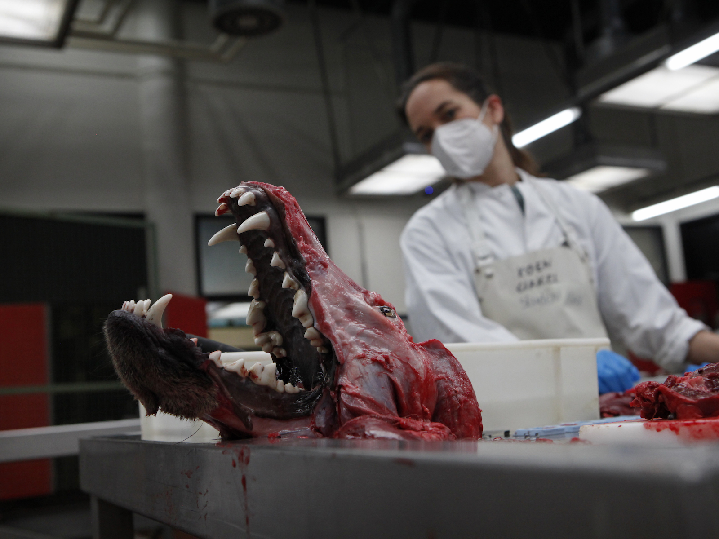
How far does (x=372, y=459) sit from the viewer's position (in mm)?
390

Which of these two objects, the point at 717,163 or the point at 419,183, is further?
the point at 717,163

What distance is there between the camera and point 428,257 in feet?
6.70

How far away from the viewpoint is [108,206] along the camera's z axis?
716cm

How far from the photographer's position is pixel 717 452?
29 centimetres

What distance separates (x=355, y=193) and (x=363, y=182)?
0.40 m

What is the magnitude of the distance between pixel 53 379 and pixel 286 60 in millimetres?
5117

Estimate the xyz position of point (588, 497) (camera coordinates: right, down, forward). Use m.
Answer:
(0.10, 0.10, 0.29)

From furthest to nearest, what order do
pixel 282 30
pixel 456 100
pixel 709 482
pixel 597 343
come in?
pixel 282 30
pixel 456 100
pixel 597 343
pixel 709 482

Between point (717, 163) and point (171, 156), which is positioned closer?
point (171, 156)

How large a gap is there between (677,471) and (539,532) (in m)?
0.08

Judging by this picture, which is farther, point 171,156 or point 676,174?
point 676,174

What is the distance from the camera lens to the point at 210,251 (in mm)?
7032

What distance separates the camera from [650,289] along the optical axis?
201cm

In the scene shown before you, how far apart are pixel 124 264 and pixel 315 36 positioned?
477 centimetres

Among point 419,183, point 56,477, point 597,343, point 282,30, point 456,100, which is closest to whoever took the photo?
point 597,343

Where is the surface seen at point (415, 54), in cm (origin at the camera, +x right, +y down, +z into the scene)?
(78, -299, 893)

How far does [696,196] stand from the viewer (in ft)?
29.9

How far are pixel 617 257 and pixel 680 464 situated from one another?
194cm

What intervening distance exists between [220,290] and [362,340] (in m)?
6.80

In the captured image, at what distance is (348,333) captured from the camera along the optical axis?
65 centimetres

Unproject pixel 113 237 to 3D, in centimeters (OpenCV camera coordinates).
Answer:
(-190, -25, 501)

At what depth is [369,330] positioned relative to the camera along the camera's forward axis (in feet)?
2.16
